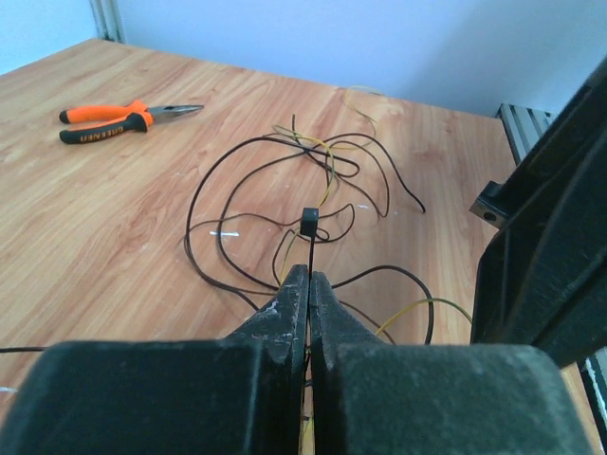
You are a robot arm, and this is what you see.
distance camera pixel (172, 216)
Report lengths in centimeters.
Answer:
33.9 cm.
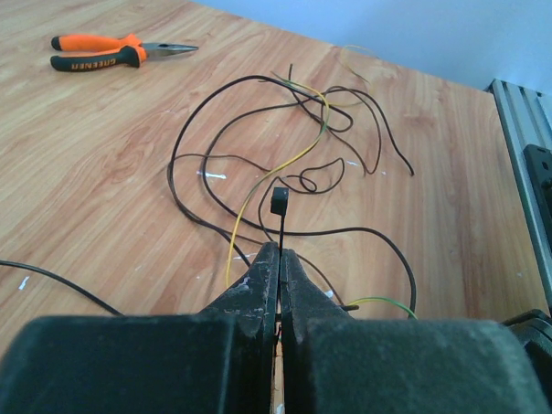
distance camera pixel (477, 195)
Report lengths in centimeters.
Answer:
36.1 cm.
